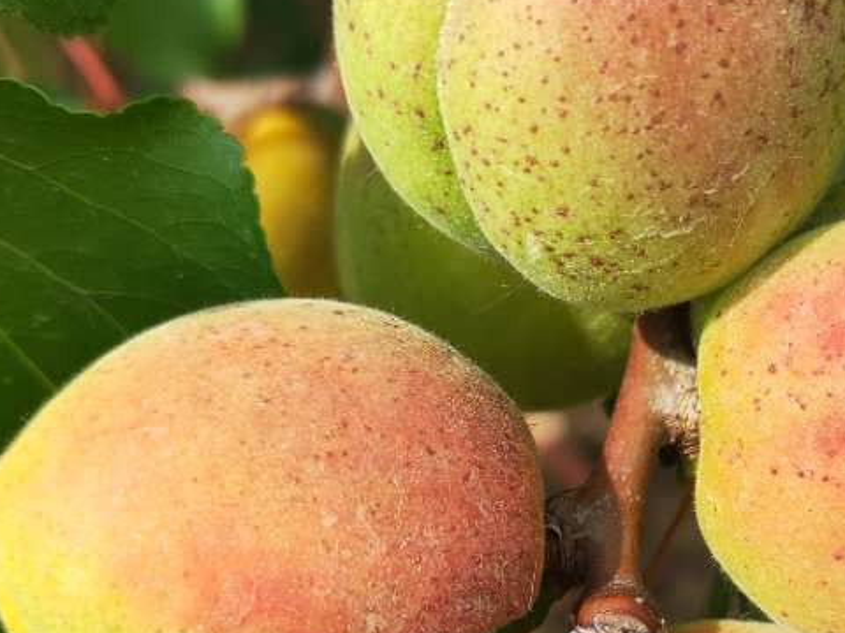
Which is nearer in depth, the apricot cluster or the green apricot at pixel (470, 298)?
The apricot cluster
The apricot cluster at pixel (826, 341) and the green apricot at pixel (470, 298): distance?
44 mm
